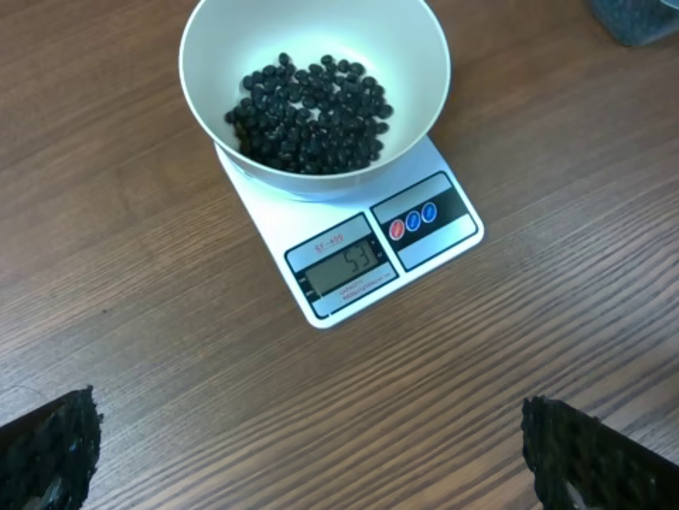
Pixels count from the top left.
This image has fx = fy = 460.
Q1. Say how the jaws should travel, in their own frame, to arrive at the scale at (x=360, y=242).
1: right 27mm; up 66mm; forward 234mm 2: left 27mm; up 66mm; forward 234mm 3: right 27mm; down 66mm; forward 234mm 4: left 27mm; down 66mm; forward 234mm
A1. 3

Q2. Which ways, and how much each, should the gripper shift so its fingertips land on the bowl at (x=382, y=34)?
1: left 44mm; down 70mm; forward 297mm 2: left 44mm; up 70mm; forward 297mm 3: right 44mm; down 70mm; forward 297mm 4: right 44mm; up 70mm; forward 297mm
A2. 4

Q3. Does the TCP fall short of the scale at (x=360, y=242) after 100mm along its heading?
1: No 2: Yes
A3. 2

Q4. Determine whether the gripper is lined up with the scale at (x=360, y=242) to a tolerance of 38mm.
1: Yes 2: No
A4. 2

